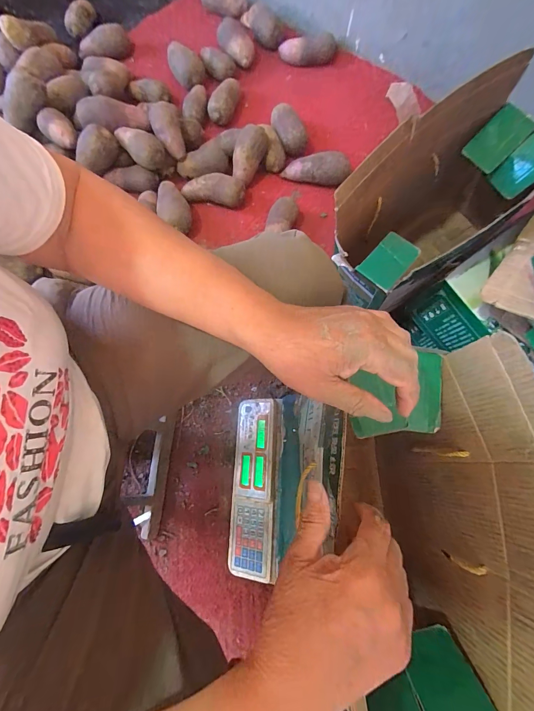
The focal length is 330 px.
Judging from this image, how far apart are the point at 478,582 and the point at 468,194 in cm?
72.1

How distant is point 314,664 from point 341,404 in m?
0.149

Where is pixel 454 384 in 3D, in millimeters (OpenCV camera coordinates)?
(217, 34, 378)

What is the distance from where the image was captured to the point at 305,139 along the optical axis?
2.758 feet

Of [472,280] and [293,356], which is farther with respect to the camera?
[472,280]

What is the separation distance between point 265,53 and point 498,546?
4.163ft

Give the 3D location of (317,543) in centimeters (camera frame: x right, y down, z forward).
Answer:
(3.4, 12.7, 22.1)

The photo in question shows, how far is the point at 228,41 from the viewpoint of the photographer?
0.922m

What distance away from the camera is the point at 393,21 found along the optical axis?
0.871 m

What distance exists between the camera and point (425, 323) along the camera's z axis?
1.939ft

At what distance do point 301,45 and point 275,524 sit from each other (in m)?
1.219

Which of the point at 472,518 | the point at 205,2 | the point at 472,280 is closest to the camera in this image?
the point at 472,518

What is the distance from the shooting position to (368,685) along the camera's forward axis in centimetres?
19.3

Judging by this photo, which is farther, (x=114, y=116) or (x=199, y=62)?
(x=199, y=62)

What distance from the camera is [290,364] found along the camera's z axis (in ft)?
0.749

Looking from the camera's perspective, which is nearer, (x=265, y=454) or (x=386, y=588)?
(x=386, y=588)

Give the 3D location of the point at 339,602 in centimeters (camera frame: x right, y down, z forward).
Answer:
(4.3, 14.6, 19.2)

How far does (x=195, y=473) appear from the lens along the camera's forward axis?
674 millimetres

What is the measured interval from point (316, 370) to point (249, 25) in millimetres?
1230

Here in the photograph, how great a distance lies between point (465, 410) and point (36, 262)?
17.90 inches

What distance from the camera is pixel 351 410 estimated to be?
0.232 m

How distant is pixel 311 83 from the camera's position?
38.31 inches

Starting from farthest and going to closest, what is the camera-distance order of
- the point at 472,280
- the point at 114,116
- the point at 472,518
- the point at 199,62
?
1. the point at 199,62
2. the point at 114,116
3. the point at 472,280
4. the point at 472,518
